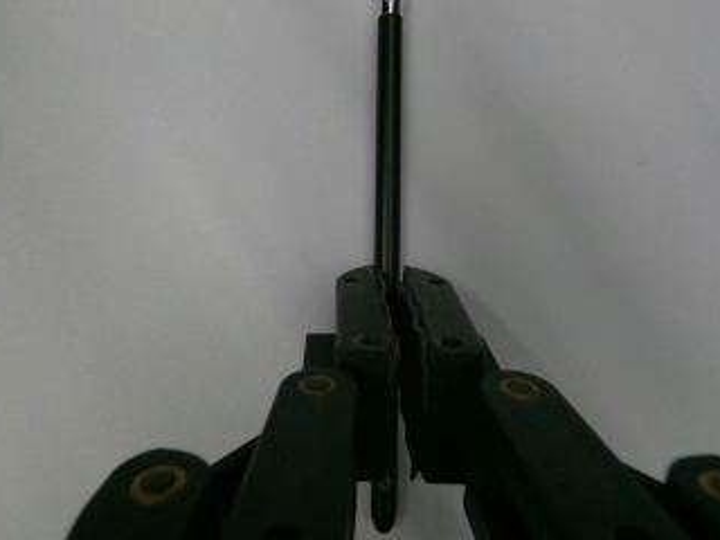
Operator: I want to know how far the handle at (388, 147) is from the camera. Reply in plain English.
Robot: It's about 118 millimeters away.
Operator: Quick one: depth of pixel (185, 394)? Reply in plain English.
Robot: Its depth is about 113 millimeters.
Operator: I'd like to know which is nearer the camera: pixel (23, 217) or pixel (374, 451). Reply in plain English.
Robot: The nearer one is pixel (374, 451).
